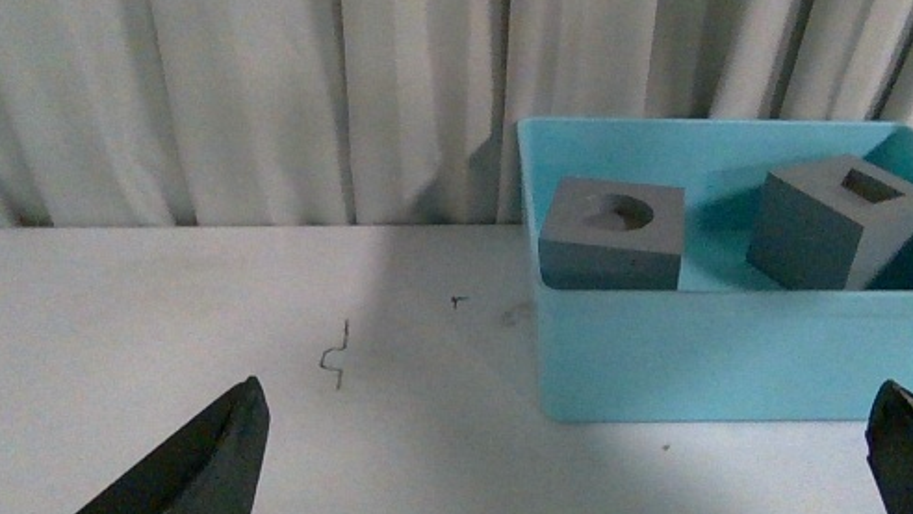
hmm, the blue box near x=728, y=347... left of my hand or right? Right
Robot self-check: advance 0.47 meters in gripper direction; still short of the blue box? No
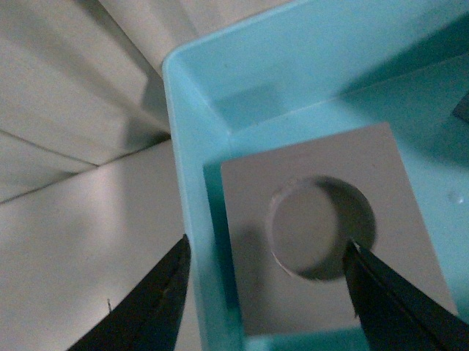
hmm, the blue box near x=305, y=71... left of my hand or right? Right
Robot self-check: advance 0.072 meters in gripper direction; still short of the blue box? Yes
